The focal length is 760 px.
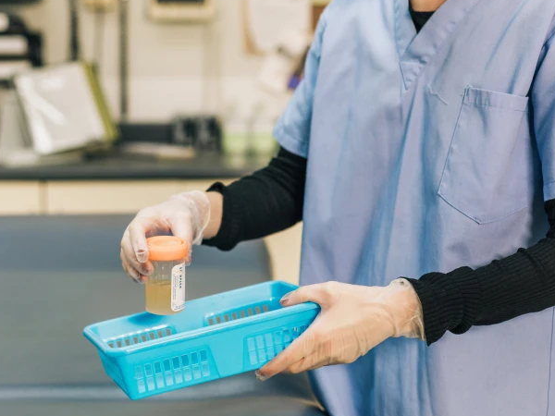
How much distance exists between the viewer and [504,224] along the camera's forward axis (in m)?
1.04

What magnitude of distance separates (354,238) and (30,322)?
740 mm

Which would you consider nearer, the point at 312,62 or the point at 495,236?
the point at 495,236

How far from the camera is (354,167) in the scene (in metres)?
1.16

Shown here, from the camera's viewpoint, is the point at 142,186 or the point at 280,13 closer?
the point at 142,186

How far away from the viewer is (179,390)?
1297mm

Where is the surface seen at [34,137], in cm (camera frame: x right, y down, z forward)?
(-83, -24, 257)

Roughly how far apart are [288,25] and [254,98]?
12.6 inches

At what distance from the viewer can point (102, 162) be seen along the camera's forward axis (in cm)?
261

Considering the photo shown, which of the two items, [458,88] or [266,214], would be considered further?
[266,214]

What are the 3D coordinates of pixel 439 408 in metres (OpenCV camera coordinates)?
(0.23, 0.28, 1.06)

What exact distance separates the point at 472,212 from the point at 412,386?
0.26 m

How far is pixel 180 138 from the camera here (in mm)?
2994

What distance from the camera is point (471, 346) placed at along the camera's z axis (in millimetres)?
1055

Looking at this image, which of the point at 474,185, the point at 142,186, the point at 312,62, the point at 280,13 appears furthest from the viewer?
the point at 280,13

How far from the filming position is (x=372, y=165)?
115cm

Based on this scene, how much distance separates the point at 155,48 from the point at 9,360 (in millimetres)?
1906

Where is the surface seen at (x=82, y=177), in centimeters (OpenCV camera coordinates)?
(-64, -10, 247)

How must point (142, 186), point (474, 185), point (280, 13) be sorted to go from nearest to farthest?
1. point (474, 185)
2. point (142, 186)
3. point (280, 13)

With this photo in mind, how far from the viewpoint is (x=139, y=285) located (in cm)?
172

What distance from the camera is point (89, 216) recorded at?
6.41ft

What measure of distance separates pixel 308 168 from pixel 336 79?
0.48 feet

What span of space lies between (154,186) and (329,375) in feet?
4.68
